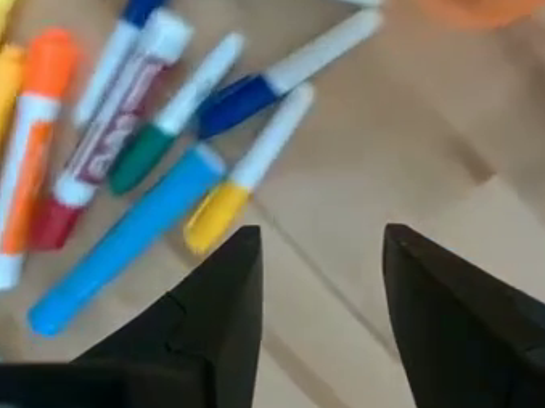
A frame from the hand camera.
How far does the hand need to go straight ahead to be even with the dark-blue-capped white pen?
121 millimeters
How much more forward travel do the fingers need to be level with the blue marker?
106 millimeters
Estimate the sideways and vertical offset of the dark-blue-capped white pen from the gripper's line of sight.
8 millimeters to the left, 17 millimeters up
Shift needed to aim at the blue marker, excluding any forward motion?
82 millimeters to the left, 67 millimeters down
